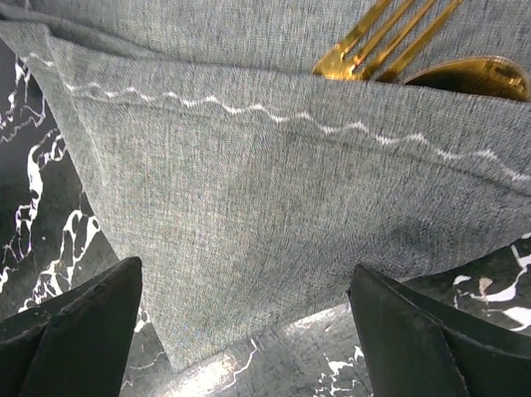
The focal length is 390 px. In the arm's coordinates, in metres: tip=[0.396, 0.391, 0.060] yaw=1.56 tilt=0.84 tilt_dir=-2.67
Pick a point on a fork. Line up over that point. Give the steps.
Fork: pixel (340, 66)
Where the gripper would land: (276, 251)
Error right in the image: about 0.027 m
Error up in the image: about 0.079 m
Image right, in the arm's axes = (cos(yaw), sin(yaw)) = (cos(1.56), sin(1.56)) = (0.011, 1.000)
Image up, in the arm's axes = (-sin(yaw), cos(yaw)) = (-1.000, 0.011)
Move = error right * image right + error up * image up = 0.027 * (0.011, 1.000) + 0.079 * (-1.000, 0.011) = (-0.079, 0.028) m
Target = tip + move = (0.396, 0.391) + (-0.079, 0.028) = (0.317, 0.419) m
Length of the move = sqrt((-0.079)^2 + 0.028^2) = 0.084 m
Lined up already (within 0.02 m)? 0.084 >= 0.02, so no
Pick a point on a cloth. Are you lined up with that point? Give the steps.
Cloth: pixel (254, 175)
Where the gripper would land: (276, 251)
Error right in the image: about -0.010 m
Error up in the image: about 0.034 m
Image right, in the arm's axes = (cos(yaw), sin(yaw)) = (cos(1.56), sin(1.56)) = (0.011, 1.000)
Image up, in the arm's axes = (-sin(yaw), cos(yaw)) = (-1.000, 0.011)
Move = error right * image right + error up * image up = -0.010 * (0.011, 1.000) + 0.034 * (-1.000, 0.011) = (-0.034, -0.010) m
Target = tip + move = (0.396, 0.391) + (-0.034, -0.010) = (0.362, 0.381) m
Length of the move = sqrt((-0.034)^2 + (-0.010)^2) = 0.035 m
Lined up (within 0.02 m)? 0.035 >= 0.02, so no
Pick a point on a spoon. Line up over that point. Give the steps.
Spoon: pixel (493, 76)
Where the gripper would land: (276, 251)
Error right in the image: about 0.079 m
Error up in the image: about 0.066 m
Image right, in the arm's axes = (cos(yaw), sin(yaw)) = (cos(1.56), sin(1.56)) = (0.011, 1.000)
Image up, in the arm's axes = (-sin(yaw), cos(yaw)) = (-1.000, 0.011)
Move = error right * image right + error up * image up = 0.079 * (0.011, 1.000) + 0.066 * (-1.000, 0.011) = (-0.065, 0.080) m
Target = tip + move = (0.396, 0.391) + (-0.065, 0.080) = (0.331, 0.471) m
Length of the move = sqrt((-0.065)^2 + 0.080^2) = 0.103 m
Lined up already (within 0.02 m)? 0.103 >= 0.02, so no
